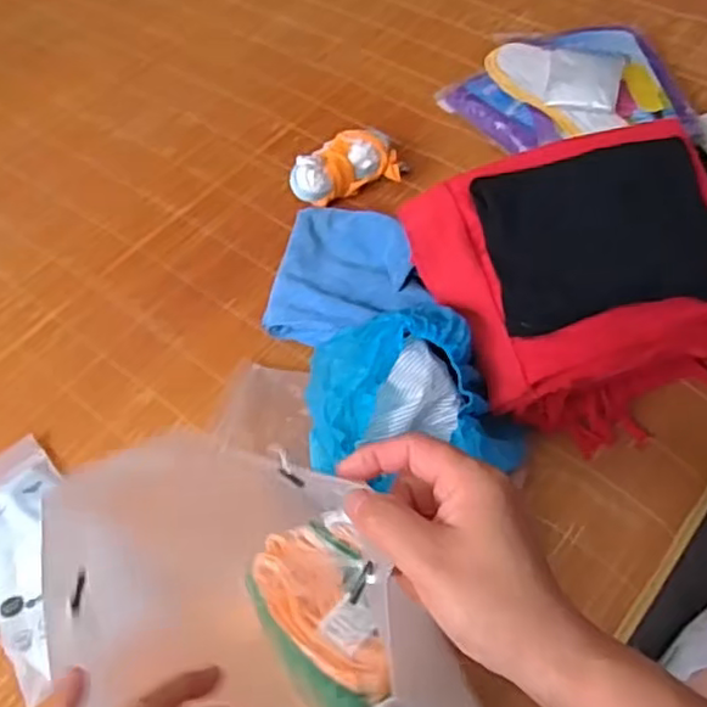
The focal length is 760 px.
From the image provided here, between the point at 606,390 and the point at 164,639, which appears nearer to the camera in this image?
the point at 164,639

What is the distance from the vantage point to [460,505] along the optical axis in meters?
0.324

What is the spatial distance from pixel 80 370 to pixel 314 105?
45.9cm

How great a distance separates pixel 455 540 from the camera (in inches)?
12.34

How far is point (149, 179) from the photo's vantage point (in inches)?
37.82

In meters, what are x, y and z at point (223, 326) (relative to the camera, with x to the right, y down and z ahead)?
(-0.130, -0.023, 0.798)

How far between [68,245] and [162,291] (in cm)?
14.8

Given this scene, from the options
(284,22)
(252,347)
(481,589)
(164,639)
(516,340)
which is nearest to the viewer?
(481,589)

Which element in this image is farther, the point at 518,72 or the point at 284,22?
the point at 284,22

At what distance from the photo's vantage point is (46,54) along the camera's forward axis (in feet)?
3.847

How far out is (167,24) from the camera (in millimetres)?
1197

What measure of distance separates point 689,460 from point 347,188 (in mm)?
464

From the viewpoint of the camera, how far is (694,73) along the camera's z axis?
96.6 cm

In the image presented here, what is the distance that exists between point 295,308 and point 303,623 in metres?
0.352

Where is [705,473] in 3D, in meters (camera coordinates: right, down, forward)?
(0.322, 0.112, 0.667)

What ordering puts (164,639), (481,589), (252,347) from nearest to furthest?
(481,589)
(164,639)
(252,347)

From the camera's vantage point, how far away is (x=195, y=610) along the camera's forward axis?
53.9cm

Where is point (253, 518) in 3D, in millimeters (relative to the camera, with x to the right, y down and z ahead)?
(-73, 128, 576)

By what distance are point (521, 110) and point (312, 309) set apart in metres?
0.377

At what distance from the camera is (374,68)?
105.8 cm

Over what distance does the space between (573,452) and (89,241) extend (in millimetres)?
590

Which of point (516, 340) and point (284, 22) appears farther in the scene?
point (284, 22)

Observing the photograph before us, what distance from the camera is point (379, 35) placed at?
1.108m
